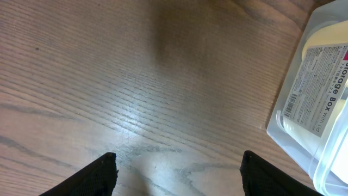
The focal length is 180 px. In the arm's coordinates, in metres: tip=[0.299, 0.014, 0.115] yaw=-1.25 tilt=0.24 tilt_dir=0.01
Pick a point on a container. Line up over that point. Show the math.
Container: pixel (317, 109)
Where the gripper would land: (167, 103)
Offset right in the picture ≈ 0.136 m
Offset up in the picture ≈ 0.011 m, ignoring height (the point only appears below the landing spot because of the viewpoint)
Picture right, in the arm's axes = (cos(yaw), sin(yaw)) = (cos(-1.25), sin(-1.25)) = (0.315, -0.949)
Picture up, in the arm's axes = (-sin(yaw), cos(yaw)) = (0.949, 0.315)
Move = offset right × picture right + offset up × picture up = 0.136 × (0.315, -0.949) + 0.011 × (0.949, 0.315) = (0.053, -0.126) m
New position = tip + move = (0.299, 0.014) + (0.053, -0.126) = (0.352, -0.112) m
Distance to move = √(0.053² + (-0.126)²) = 0.137 m
Lined up already (within 0.02 m)? 0.137 ≥ 0.02, so no
